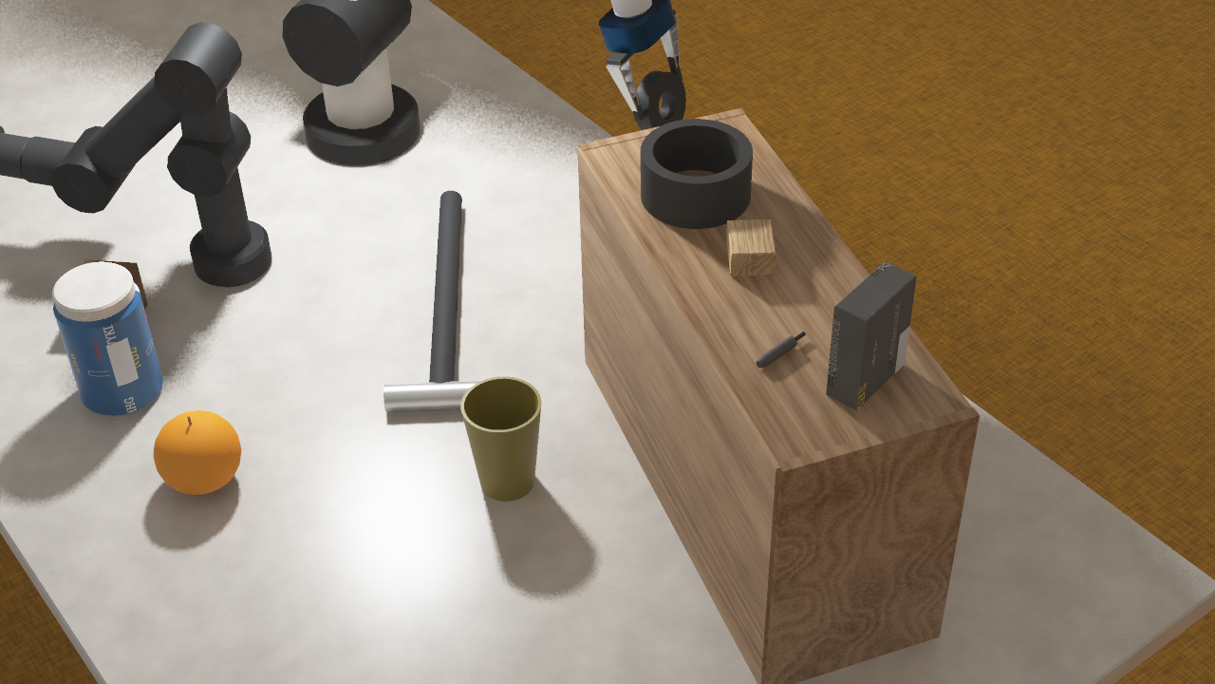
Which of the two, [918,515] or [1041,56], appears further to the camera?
[1041,56]

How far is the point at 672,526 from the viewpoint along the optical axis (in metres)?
1.53

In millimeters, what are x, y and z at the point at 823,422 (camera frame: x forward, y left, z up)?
(1253, -163, -60)

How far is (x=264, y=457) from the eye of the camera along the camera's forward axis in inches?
63.26

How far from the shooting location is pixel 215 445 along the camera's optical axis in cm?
153.1

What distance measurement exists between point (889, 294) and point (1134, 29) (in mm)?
2470

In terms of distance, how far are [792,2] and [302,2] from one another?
1884mm

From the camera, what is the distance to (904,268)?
287.8 centimetres

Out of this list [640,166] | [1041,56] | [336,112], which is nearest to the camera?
[640,166]

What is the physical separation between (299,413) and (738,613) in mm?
512

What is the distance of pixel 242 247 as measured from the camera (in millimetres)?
1793

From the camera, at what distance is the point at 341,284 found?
70.92 inches

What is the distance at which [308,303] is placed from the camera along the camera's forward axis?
1.78 m

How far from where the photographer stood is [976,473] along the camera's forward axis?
1.57 m

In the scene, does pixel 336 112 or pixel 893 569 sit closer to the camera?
pixel 893 569

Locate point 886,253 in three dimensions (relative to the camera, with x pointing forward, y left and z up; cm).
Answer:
(291.0, -48.7, 15.5)

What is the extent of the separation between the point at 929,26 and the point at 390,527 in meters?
2.28

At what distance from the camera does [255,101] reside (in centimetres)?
207.4

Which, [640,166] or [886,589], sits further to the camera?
[640,166]

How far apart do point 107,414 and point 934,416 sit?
2.749ft

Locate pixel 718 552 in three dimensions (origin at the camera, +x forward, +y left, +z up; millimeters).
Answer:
(1412, -94, -178)

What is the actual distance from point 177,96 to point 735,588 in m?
0.74

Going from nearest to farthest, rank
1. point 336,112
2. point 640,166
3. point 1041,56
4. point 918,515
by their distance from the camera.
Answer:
point 918,515
point 640,166
point 336,112
point 1041,56
